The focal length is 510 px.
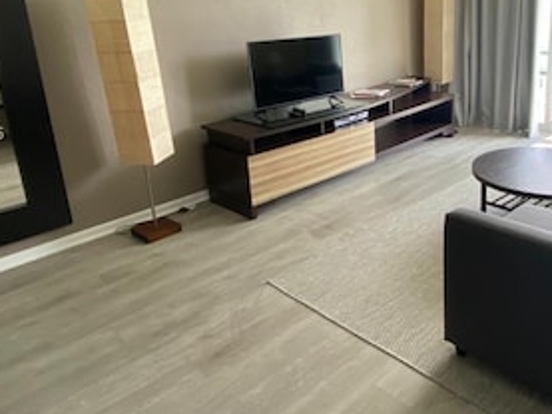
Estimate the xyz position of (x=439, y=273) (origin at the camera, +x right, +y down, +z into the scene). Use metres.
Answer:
(0.87, 0.34, 2.64)

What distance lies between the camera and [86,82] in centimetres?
325

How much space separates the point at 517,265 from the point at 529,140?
133 inches

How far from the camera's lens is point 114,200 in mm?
3538

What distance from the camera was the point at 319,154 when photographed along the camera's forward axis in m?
3.71

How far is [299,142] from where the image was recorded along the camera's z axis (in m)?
3.61

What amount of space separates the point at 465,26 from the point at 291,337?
3.76 m

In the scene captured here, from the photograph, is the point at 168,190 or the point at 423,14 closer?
the point at 168,190

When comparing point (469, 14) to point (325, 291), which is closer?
point (325, 291)

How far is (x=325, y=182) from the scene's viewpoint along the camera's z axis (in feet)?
13.1

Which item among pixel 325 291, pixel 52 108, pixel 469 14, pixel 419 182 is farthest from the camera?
pixel 469 14

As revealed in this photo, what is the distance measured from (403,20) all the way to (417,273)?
3.05m

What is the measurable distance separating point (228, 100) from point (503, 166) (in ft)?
6.67

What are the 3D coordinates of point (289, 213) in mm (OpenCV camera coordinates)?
(129, 25, 3560)

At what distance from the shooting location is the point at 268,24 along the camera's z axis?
3.82 meters

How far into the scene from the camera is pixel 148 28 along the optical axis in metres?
2.96

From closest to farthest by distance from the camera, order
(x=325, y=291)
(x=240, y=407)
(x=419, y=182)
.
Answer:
(x=240, y=407) → (x=325, y=291) → (x=419, y=182)

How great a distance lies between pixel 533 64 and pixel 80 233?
3.88 metres

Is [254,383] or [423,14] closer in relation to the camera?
[254,383]

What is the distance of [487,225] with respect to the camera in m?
1.66

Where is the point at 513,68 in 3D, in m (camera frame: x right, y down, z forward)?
(2.27, -1.33, 4.43)

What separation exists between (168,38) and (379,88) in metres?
1.93

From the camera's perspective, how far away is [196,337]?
249 cm
